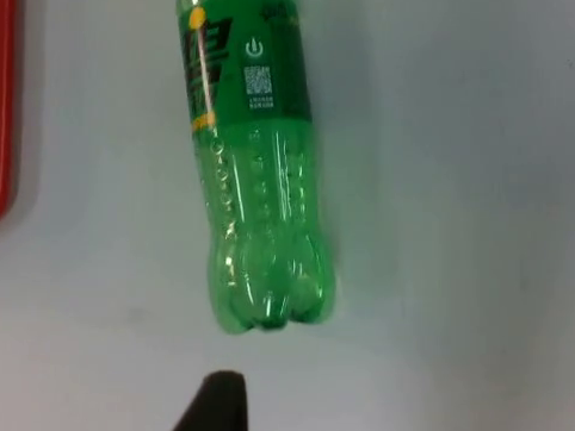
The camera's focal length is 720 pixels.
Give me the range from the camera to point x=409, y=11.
Approx. 39.3 centimeters
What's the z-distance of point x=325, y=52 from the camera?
Approx. 39.6 centimeters
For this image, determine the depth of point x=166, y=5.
Approx. 40.7 centimeters
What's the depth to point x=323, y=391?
Approx. 38.0 centimeters
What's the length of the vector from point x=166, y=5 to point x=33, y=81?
Approx. 8.7 centimeters
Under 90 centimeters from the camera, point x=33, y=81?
Yes
